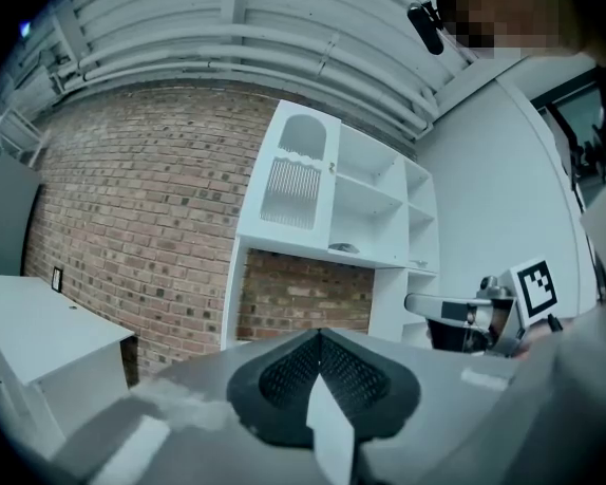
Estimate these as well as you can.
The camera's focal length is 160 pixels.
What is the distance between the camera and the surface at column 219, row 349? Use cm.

About 64.1 cm from the camera.

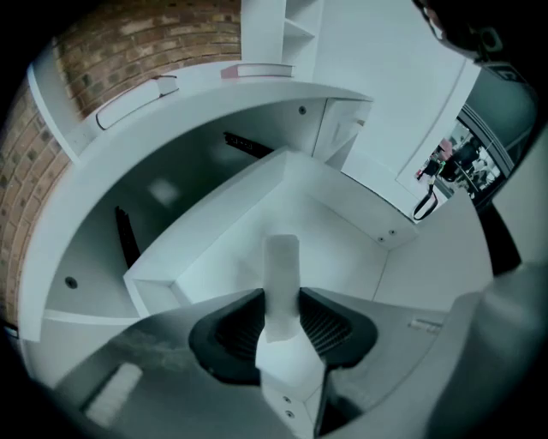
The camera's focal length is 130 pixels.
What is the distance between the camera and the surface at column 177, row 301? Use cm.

About 16.4 cm from the camera.

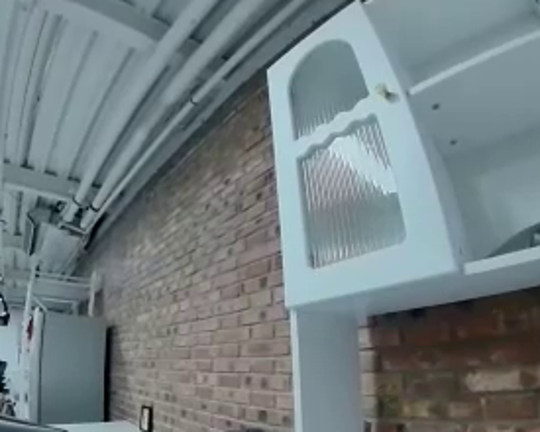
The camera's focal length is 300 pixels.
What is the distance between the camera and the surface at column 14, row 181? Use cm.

About 219.2 cm from the camera.

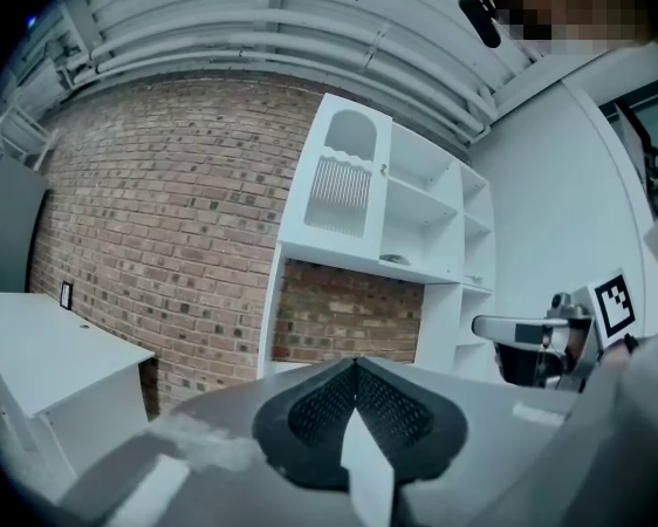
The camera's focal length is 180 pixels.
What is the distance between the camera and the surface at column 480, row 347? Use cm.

About 63.6 cm from the camera.

